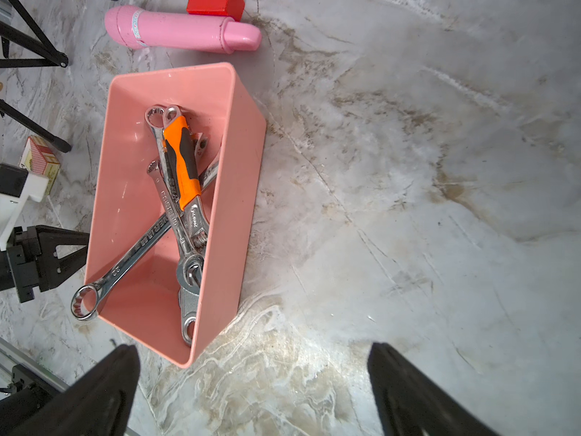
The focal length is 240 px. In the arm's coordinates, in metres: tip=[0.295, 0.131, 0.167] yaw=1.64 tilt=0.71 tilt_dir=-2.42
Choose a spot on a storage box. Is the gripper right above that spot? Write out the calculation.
Storage box: at (205, 88)
Where the gripper would land: (331, 286)
Offset right in the image ≈ -0.100 m
Offset up in the image ≈ 0.173 m
Image right, in the arm's axes = (cos(yaw), sin(yaw)) = (cos(1.64), sin(1.64)) = (-0.069, 0.998)
Image up, in the arm's axes = (-sin(yaw), cos(yaw)) = (-0.998, -0.069)
Move = offset right · image right + offset up · image up = -0.100 · (-0.069, 0.998) + 0.173 · (-0.998, -0.069) = (-0.166, -0.112) m
New position = tip + move = (0.295, 0.131) + (-0.166, -0.112) = (0.129, 0.019) m
Length of the move = √((-0.166)² + (-0.112)²) = 0.200 m
Lined up (within 0.02 m)? 0.200 ≥ 0.02, so no
